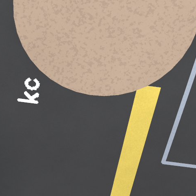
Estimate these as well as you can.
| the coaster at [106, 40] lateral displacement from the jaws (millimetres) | 12 to the right |
